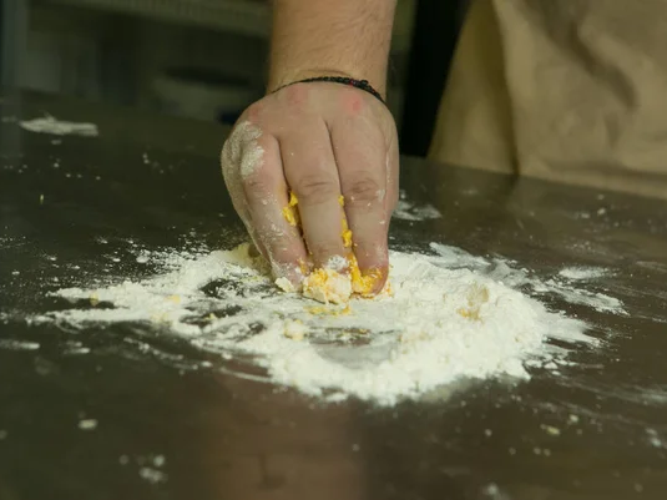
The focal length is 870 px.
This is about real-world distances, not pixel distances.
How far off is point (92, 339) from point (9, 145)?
632 millimetres

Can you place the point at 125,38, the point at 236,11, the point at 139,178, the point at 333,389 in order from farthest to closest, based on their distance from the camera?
1. the point at 125,38
2. the point at 236,11
3. the point at 139,178
4. the point at 333,389

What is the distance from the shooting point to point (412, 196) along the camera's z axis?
1.09 m

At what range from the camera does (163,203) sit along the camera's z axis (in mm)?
887

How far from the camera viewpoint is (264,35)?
8.33 feet

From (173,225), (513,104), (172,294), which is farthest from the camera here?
(513,104)

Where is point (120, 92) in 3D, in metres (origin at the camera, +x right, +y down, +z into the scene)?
(-0.73, -0.53, 2.95)

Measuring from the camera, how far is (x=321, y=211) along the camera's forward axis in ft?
2.13

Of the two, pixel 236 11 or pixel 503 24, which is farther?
pixel 236 11

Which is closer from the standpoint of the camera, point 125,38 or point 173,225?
point 173,225

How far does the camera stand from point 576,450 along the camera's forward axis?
460mm

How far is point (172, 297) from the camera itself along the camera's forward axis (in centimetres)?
60

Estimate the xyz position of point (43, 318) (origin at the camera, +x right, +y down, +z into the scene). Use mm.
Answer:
(-180, 42, 535)

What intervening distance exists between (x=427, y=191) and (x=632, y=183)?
0.32 m

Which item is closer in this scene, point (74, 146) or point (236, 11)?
point (74, 146)

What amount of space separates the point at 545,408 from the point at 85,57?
104 inches

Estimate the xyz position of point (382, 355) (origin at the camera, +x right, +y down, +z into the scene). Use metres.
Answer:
(0.03, 0.07, 0.54)

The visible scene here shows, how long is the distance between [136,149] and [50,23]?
6.11 feet

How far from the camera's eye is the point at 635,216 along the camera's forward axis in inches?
44.3

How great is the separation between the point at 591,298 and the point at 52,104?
101cm

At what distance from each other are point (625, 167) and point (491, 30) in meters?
0.29

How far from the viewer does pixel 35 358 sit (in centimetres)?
48

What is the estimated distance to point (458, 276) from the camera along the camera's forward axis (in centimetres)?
73
